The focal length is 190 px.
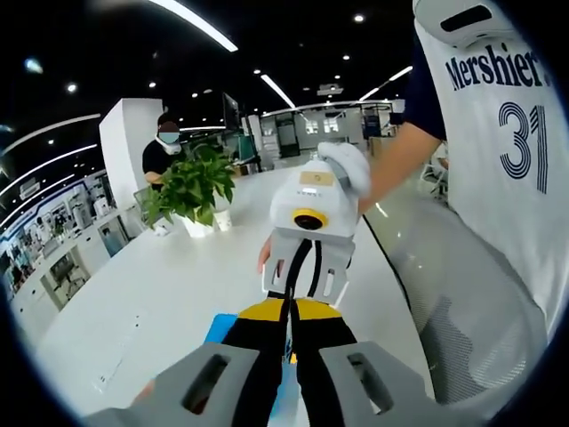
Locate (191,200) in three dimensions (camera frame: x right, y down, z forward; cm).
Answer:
(-31.9, -4.7, 57.0)

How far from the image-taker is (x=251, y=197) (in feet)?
3.53

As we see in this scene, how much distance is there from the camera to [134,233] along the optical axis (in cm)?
233.0

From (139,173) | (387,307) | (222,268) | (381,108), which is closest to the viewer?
(387,307)

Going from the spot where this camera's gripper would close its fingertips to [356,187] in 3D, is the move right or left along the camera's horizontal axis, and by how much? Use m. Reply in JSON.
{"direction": "right", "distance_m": 0.055}

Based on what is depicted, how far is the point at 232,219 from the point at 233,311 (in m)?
0.52

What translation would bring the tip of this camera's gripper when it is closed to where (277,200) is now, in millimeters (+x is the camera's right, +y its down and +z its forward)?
(-11, -70, 30)

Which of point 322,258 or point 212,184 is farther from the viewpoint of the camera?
point 212,184

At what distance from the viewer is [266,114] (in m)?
5.22

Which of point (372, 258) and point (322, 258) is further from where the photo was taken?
point (372, 258)

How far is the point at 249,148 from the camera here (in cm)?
175.0

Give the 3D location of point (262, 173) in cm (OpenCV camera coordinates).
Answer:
(-23.6, -40.7, 178.7)

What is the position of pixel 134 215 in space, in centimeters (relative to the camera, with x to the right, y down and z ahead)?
(-234.3, 1.5, 218.4)

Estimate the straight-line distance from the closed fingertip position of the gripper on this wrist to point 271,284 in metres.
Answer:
0.06

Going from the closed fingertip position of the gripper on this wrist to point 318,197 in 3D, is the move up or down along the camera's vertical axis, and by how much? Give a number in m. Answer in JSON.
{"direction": "up", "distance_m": 0.071}

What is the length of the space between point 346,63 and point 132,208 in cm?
496.1

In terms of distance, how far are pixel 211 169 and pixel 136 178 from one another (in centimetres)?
257.6

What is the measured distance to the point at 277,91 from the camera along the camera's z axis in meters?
4.19

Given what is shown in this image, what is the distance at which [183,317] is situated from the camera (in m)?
0.32

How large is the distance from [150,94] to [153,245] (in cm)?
350.0

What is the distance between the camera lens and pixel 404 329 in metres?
0.22

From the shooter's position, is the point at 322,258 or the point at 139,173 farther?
the point at 139,173

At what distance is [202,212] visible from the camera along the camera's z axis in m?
0.59

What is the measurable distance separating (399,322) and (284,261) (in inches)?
9.55

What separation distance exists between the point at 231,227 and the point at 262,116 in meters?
5.53

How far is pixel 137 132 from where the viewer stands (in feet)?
6.81

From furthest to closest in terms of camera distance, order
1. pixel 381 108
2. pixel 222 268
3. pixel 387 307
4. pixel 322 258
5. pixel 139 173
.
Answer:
pixel 381 108 > pixel 139 173 > pixel 222 268 > pixel 387 307 > pixel 322 258
